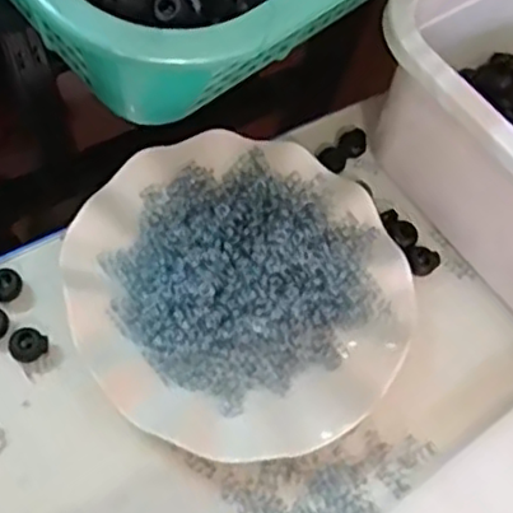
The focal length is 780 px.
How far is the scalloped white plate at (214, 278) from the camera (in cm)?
41.9
